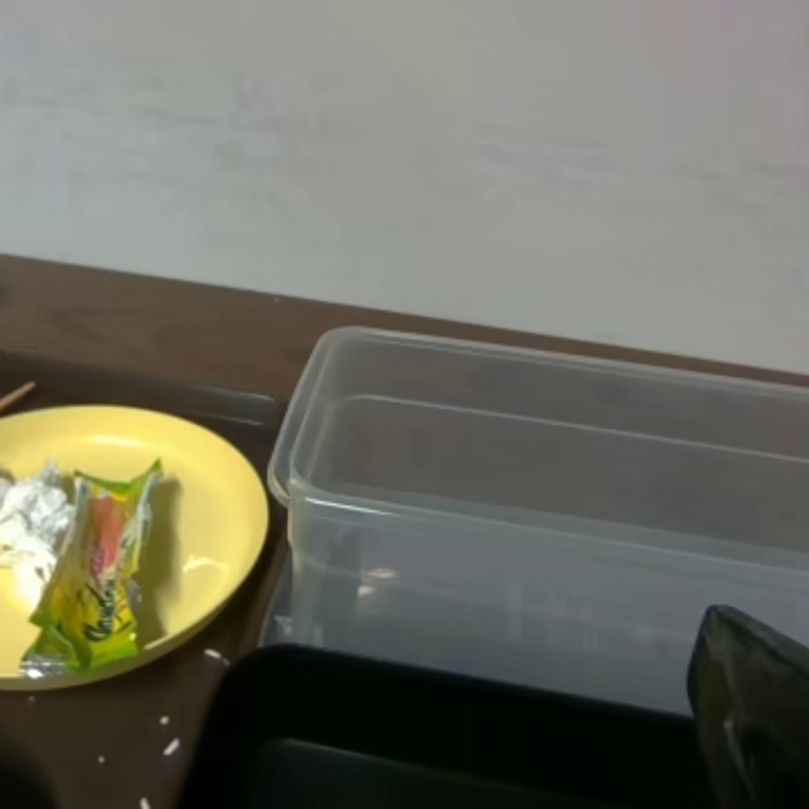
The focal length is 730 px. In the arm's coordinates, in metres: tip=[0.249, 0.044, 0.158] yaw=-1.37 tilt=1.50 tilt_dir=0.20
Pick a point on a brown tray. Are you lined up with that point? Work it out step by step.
Brown tray: at (41, 733)
Where the gripper would land if it went straight down: below the image
Error right in the image: about -0.096 m
Error up in the image: about 0.104 m
Image right, in the arm's axes = (cos(yaw), sin(yaw)) = (cos(-1.37), sin(-1.37)) = (0.199, -0.980)
Image up, in the arm's axes = (-sin(yaw), cos(yaw)) = (0.980, 0.199)
Move = error right * image right + error up * image up = -0.096 * (0.199, -0.980) + 0.104 * (0.980, 0.199) = (0.083, 0.115) m
New position = tip + move = (0.249, 0.044) + (0.083, 0.115) = (0.332, 0.159) m
Distance to move = sqrt(0.083^2 + 0.115^2) = 0.142 m
Lined up (within 0.02 m)? 0.142 >= 0.02, so no
